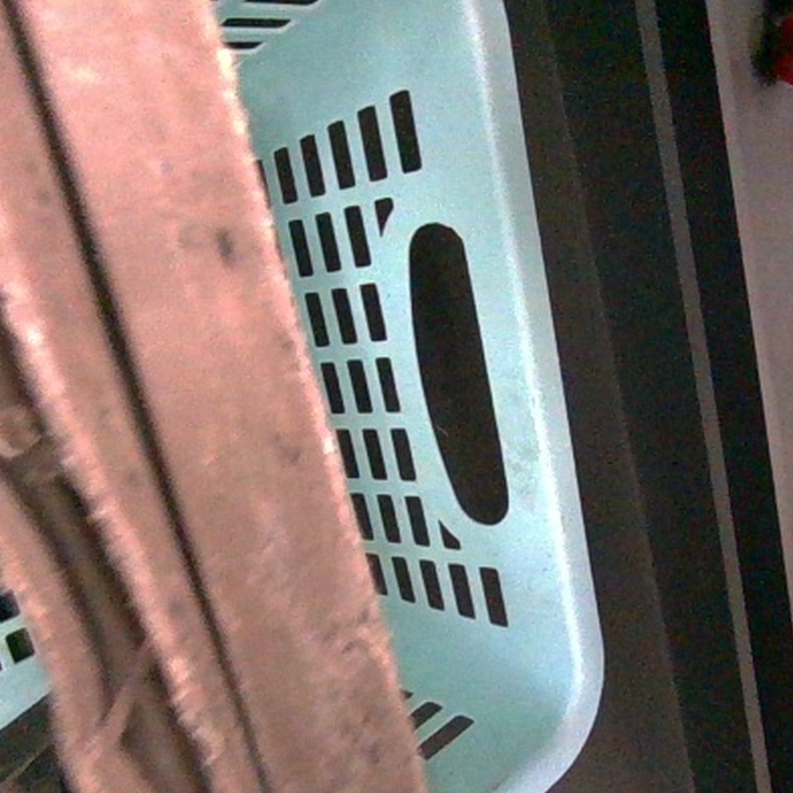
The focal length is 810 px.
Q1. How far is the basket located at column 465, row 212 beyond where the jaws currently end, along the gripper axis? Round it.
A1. 7 in ahead.

